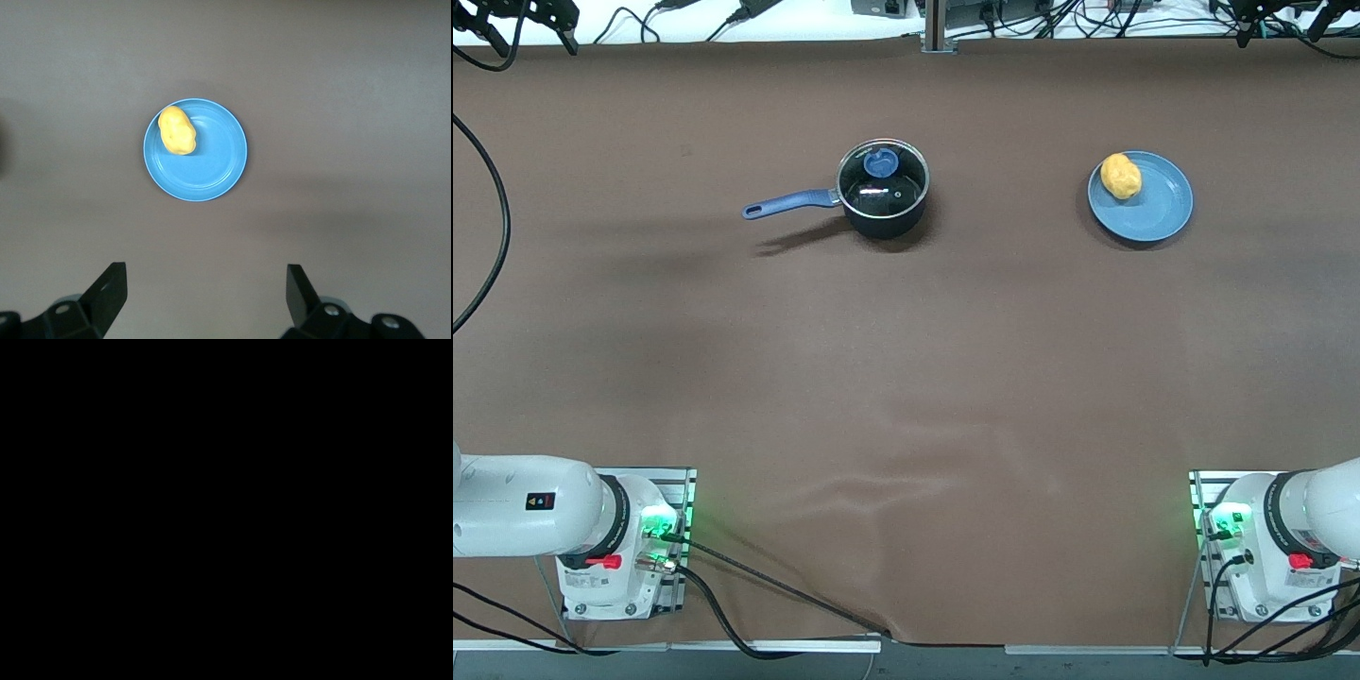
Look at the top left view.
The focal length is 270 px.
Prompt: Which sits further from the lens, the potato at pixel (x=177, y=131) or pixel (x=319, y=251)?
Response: The more distant is pixel (x=319, y=251).

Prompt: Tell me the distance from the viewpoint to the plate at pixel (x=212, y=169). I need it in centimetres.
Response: About 54.0 cm.

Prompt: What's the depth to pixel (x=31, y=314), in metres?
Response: Pixel (x=31, y=314) sits about 0.592 m away.

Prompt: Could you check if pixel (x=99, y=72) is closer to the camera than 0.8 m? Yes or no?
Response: Yes

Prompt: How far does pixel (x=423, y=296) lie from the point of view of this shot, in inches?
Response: I'd say 23.4 in.

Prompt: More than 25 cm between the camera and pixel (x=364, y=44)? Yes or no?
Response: Yes

